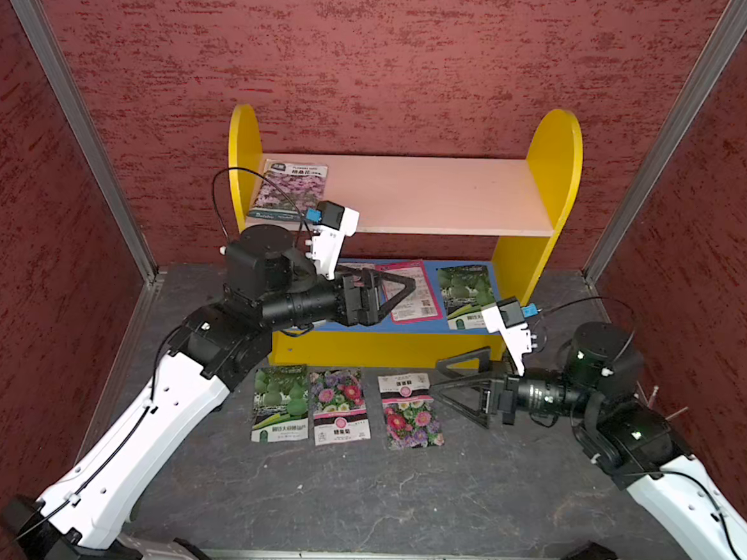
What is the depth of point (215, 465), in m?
0.906
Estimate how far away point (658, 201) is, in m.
1.017
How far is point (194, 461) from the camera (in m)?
0.914
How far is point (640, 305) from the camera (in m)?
1.077
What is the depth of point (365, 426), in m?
0.951
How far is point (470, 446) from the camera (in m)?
0.931
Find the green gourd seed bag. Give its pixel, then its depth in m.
(280, 413), 0.968 m
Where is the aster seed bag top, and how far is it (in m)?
(339, 415), 0.966 m
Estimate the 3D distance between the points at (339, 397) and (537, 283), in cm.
45.7
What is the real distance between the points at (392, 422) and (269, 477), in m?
0.268
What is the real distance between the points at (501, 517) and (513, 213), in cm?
54.2
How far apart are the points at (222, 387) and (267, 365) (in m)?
0.569
